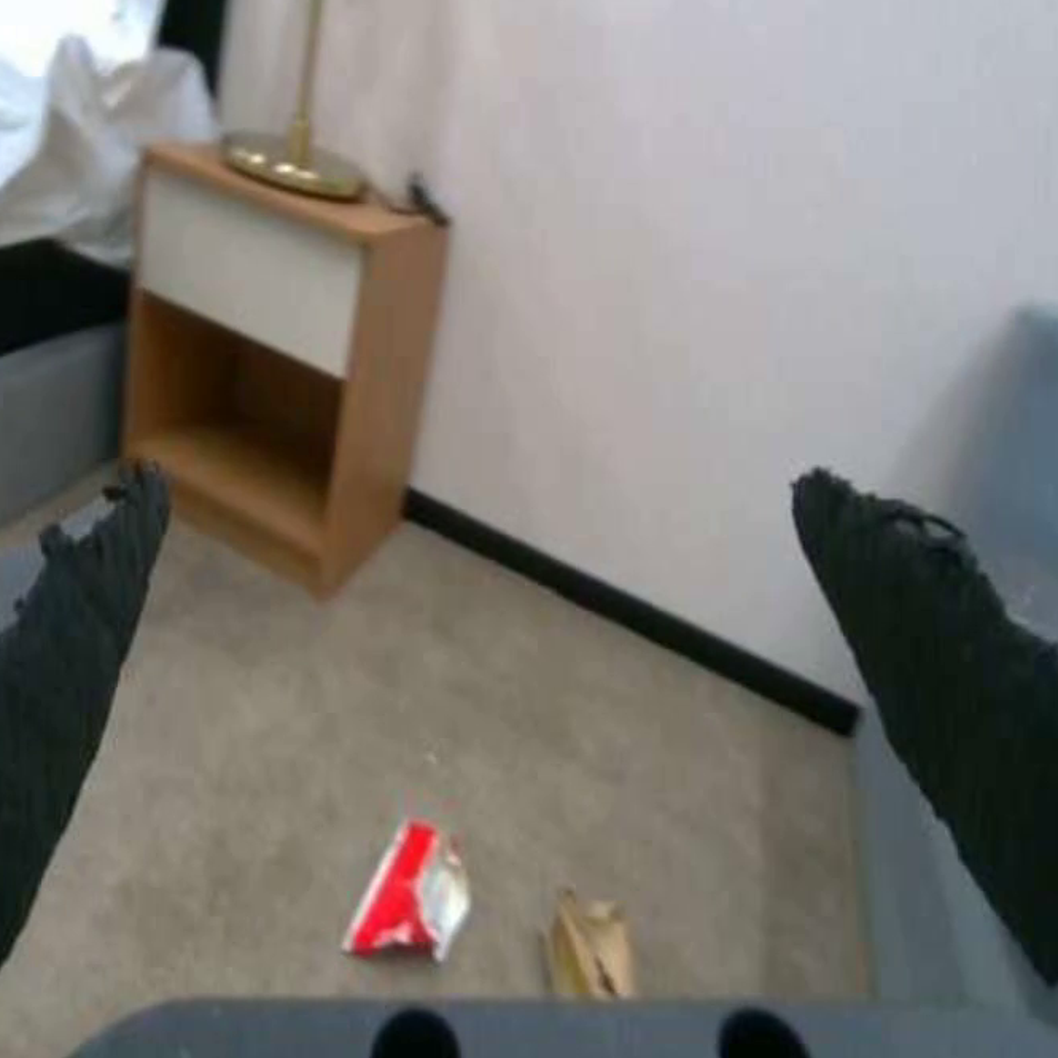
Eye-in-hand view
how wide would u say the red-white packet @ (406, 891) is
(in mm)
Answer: roughly 104 millimetres
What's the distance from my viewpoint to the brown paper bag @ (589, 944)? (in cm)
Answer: roughly 77.3 centimetres
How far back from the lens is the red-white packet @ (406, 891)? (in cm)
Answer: roughly 81.1 centimetres
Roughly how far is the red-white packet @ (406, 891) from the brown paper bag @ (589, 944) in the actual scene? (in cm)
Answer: roughly 19.0 centimetres
